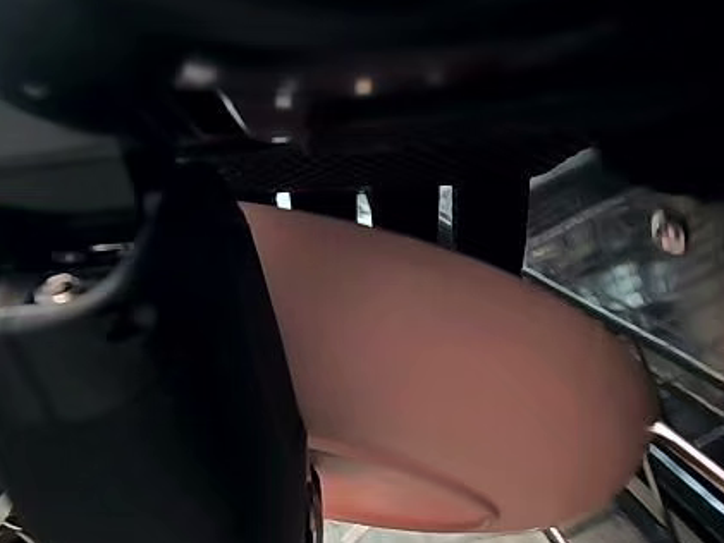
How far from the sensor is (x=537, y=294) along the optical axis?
0.083 m

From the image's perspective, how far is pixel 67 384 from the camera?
0.049 metres

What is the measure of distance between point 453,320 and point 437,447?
0.021 metres

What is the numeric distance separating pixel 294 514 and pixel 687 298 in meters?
0.122

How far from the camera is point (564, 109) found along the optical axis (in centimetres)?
5.9

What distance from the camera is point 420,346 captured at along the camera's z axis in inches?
3.09

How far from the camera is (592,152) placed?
0.129 metres

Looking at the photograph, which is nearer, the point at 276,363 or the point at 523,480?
the point at 276,363

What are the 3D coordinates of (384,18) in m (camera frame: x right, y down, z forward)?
(0.002, -0.023, 0.050)

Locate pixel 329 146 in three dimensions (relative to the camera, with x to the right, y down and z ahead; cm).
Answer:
(-0.4, -1.5, 6.5)

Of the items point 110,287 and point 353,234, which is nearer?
point 110,287

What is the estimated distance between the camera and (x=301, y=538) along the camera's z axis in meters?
0.071

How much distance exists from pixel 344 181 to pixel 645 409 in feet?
0.226

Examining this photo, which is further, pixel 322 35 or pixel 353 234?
pixel 353 234

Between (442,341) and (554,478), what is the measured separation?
0.113ft

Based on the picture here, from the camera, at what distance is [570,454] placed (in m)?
0.087

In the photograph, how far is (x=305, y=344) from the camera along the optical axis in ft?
0.252

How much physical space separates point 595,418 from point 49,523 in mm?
81

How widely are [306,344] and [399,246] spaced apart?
0.067 feet

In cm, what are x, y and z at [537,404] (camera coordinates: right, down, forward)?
(2.8, 2.2, 8.3)

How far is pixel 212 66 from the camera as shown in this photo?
0.171ft
